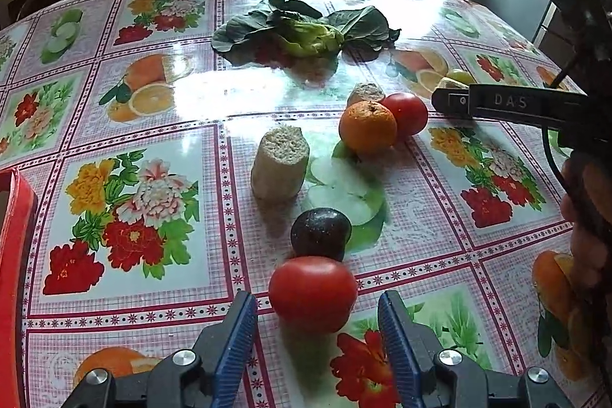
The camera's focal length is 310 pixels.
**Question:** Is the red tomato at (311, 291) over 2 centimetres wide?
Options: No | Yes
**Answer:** Yes

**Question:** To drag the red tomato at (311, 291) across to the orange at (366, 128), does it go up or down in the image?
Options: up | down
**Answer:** up

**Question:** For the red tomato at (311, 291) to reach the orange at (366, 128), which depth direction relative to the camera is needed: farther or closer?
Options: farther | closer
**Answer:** farther

